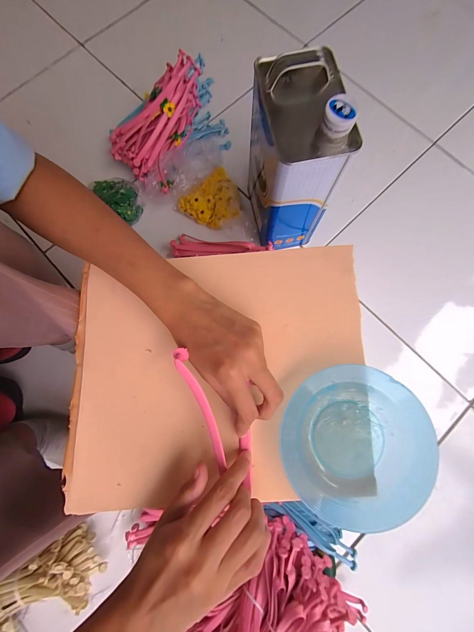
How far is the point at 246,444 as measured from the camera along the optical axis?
0.798 feet

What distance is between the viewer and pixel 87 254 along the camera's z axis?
0.801ft

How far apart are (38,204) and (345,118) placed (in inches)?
12.76

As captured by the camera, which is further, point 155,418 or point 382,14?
point 382,14

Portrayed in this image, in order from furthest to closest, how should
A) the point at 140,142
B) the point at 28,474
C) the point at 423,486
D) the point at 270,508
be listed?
the point at 140,142 → the point at 270,508 → the point at 28,474 → the point at 423,486

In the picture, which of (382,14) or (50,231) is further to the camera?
(382,14)

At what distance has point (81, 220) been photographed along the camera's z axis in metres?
0.238

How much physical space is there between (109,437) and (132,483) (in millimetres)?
46

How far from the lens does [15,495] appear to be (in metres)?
0.273

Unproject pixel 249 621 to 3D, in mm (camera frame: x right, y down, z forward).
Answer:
(17, 416, 358)

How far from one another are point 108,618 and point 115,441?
0.117 metres

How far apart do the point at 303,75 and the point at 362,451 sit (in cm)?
44.4

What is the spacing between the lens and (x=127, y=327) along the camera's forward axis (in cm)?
27.0

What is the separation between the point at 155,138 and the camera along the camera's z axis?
50.8 cm

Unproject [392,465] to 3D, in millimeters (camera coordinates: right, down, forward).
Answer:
(139, 134, 235)

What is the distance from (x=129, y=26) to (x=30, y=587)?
115.2 centimetres

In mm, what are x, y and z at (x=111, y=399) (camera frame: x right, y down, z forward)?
(-121, 81, 254)

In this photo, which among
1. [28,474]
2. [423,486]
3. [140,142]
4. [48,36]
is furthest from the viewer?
[48,36]

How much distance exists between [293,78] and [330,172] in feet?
0.412

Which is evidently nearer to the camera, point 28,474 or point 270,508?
point 28,474

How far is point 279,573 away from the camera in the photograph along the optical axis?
1.185ft

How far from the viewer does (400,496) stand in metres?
0.223

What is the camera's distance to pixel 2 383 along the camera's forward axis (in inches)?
17.47
